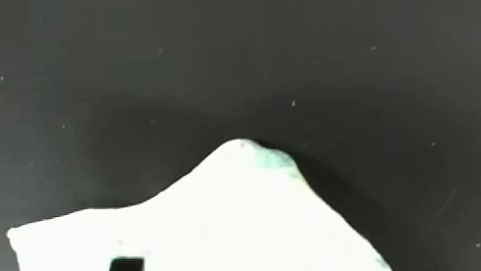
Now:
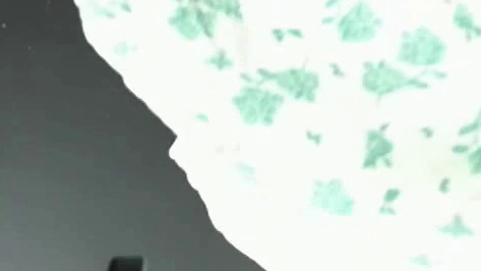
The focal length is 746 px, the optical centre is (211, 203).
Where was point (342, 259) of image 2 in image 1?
out of view
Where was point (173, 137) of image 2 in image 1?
out of view
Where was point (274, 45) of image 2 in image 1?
out of view
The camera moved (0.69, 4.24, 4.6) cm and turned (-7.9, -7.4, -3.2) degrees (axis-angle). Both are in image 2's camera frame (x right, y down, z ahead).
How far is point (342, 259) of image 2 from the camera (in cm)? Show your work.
Match in image 1: out of view, so can't triangulate
Depth by eye ≈ 31.6 cm
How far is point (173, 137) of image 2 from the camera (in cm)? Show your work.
Match in image 1: out of view, so can't triangulate
Depth by eye ≈ 32.1 cm
